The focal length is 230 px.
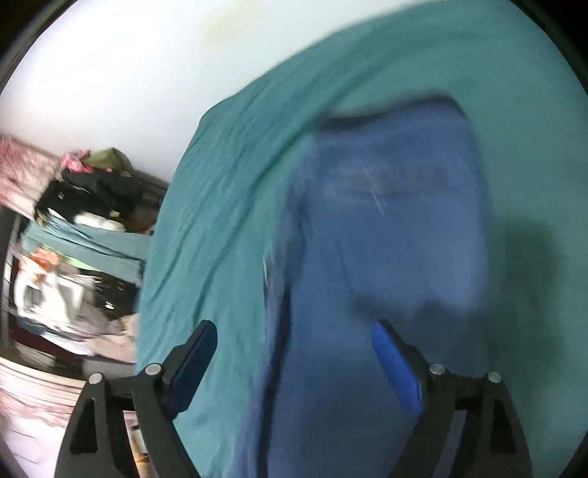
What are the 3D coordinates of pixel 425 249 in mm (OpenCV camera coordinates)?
(92, -4, 138)

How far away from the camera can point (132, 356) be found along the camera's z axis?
4.562ft

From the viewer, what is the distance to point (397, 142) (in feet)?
0.560

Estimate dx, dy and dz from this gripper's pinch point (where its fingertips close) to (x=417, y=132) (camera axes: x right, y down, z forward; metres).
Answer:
(0.109, -0.146, 0.027)

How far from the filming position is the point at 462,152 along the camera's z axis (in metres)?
0.124

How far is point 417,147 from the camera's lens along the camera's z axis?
155 mm

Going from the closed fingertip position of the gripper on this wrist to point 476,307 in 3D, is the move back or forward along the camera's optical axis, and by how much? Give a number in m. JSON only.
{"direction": "back", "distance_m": 0.029}

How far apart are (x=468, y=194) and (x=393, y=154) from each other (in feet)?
0.260

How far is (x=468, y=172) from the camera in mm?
120

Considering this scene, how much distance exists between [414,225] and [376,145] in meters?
0.091

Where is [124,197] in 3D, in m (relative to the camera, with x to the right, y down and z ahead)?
(-1.357, -0.464, 1.388)

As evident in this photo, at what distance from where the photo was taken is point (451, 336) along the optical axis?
108mm

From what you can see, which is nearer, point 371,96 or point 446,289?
point 446,289

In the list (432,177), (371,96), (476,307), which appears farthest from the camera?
(371,96)

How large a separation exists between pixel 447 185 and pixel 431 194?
0.016 metres

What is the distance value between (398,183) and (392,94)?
0.120 m

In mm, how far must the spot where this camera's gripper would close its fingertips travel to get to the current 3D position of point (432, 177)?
144

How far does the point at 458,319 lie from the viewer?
108 mm

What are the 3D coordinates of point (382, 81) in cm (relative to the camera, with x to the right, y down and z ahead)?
(10.6, -20.8, 19.3)

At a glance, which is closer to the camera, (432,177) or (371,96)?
(432,177)

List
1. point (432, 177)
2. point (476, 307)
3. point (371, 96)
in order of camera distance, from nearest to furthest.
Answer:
point (476, 307), point (432, 177), point (371, 96)

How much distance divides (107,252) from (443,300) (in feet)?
6.063

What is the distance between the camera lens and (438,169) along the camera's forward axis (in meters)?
0.140

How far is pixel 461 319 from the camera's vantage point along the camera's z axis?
10.6 centimetres

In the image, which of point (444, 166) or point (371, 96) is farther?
point (371, 96)

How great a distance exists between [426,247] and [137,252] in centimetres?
179.9
